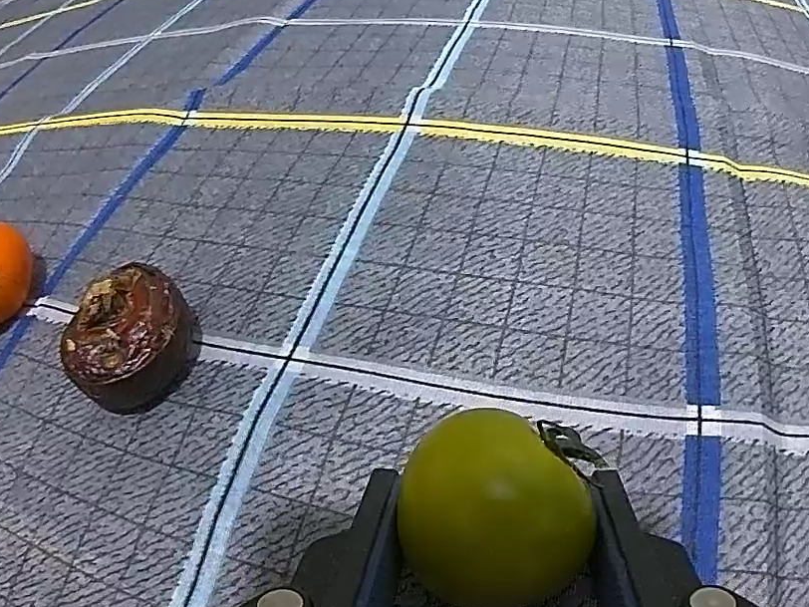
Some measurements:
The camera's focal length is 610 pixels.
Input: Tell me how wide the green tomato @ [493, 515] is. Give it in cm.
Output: Approximately 3.5cm.
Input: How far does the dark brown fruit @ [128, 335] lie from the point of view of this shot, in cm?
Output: Estimated at 13.4cm.
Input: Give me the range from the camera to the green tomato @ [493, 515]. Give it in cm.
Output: 9.2cm or so.
